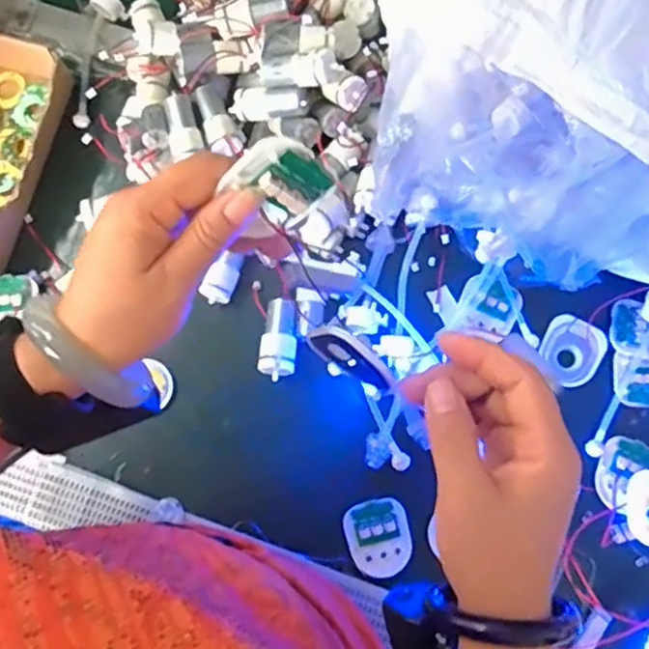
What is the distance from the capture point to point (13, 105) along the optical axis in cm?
64.4

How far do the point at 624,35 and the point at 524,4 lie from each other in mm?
70

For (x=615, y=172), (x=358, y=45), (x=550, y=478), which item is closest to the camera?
(x=550, y=478)

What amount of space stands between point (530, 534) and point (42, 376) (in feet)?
0.755

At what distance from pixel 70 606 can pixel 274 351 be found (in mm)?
324

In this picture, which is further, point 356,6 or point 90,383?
point 356,6

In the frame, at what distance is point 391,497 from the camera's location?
558 mm

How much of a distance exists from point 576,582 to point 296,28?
0.491 metres

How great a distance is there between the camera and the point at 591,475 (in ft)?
1.819

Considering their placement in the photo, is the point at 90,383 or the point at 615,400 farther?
the point at 615,400

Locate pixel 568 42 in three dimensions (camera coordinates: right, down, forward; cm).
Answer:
(15.9, -18.3, 44.5)

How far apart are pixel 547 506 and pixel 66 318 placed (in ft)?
0.754

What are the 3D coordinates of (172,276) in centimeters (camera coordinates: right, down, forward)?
(-6.9, -2.2, 30.9)

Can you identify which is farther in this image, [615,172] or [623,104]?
[615,172]

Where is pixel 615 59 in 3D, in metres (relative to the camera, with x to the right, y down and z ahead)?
(0.191, -0.174, 0.450)

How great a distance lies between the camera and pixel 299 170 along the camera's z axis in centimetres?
31.4

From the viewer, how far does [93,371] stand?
317 mm

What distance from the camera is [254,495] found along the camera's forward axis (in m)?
0.583

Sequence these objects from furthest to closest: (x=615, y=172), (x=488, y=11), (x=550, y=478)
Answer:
1. (x=615, y=172)
2. (x=488, y=11)
3. (x=550, y=478)

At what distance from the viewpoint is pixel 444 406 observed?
309 mm

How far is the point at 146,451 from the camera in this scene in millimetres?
583

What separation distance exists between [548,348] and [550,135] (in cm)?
17.7

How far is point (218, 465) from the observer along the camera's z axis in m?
0.589
